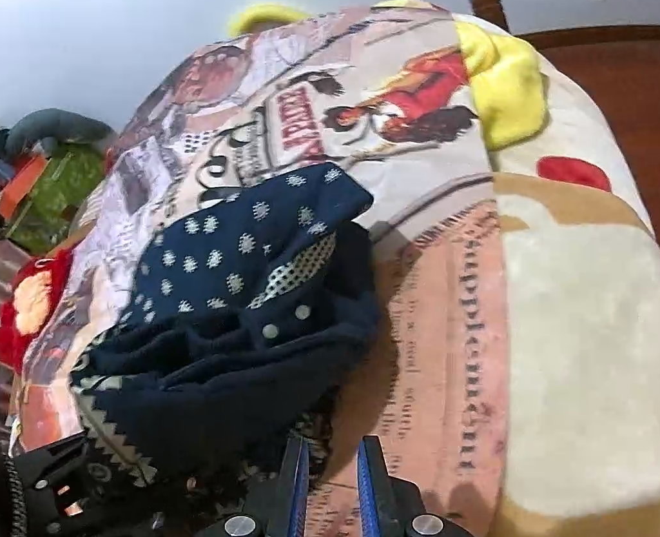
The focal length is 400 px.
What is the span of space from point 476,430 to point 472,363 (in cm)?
3.8

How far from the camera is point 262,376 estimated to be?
16.0 centimetres

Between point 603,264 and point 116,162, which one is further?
point 116,162

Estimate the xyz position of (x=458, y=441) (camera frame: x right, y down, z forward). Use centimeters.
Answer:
(6.7, 8.6, 18.3)

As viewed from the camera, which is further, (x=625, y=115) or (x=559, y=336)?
(x=625, y=115)

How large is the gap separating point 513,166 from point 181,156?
0.517 meters

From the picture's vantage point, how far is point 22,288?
68.5 cm

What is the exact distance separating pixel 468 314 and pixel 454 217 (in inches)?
2.82

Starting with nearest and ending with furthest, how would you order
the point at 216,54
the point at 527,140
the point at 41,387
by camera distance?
the point at 527,140 < the point at 41,387 < the point at 216,54

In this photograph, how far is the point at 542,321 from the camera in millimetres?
197

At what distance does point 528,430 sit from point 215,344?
0.515ft

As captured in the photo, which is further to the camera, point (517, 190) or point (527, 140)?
point (527, 140)

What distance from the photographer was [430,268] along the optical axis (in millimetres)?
249

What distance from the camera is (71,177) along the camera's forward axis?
4.693 ft

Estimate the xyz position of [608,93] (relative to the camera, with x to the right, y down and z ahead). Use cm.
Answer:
(89.3, -63.1, 99.0)

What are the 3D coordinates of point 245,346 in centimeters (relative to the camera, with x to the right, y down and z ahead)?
(-3.8, 3.5, 17.7)

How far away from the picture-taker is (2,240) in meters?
1.407

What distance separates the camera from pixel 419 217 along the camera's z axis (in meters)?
0.274

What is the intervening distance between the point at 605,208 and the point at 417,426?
0.198 m

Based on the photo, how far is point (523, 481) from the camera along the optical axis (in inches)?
6.12

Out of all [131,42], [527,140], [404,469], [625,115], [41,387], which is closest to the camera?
[404,469]

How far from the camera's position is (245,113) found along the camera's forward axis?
1.640 ft

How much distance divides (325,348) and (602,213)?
20.8cm
